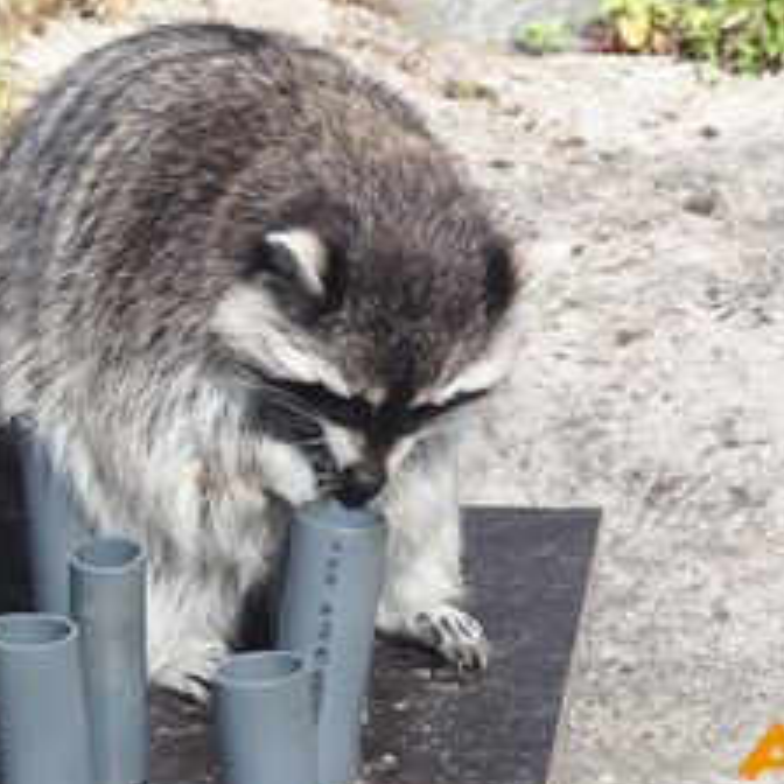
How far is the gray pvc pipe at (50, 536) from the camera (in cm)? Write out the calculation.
Endpoints: (40, 446), (54, 614)
Actual size ≈ 30.0 cm
Size in the image = sqrt((54 - 40)^2 + (614 - 446)^2) = 169 px
Focal length ≈ 3380 px
Depth = focal length * actual size / size in the image = 3380 * 30.0 / 169 = 600.0 cm
